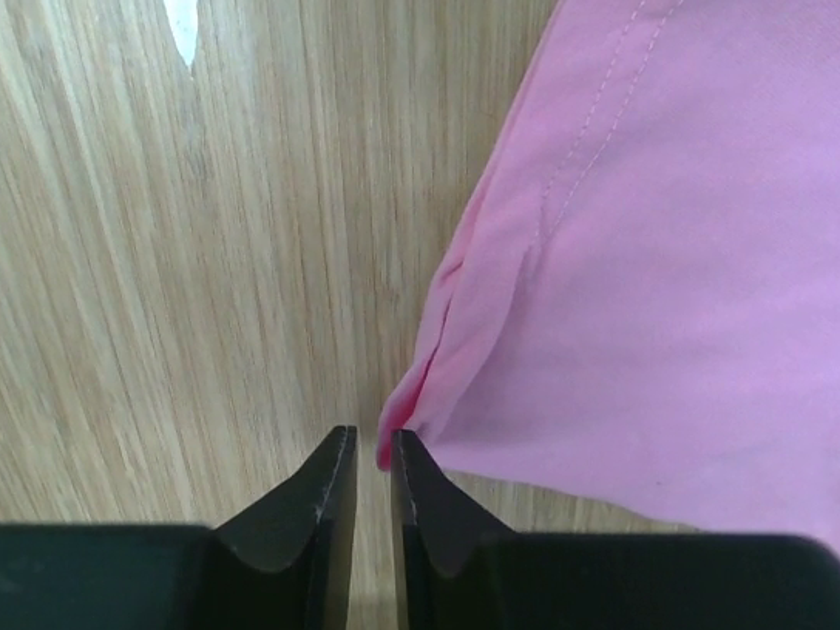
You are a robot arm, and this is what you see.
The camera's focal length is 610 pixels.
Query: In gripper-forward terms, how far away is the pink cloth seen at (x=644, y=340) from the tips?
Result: 2.6 cm
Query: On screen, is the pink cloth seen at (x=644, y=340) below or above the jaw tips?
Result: above
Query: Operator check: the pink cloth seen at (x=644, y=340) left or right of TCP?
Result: right
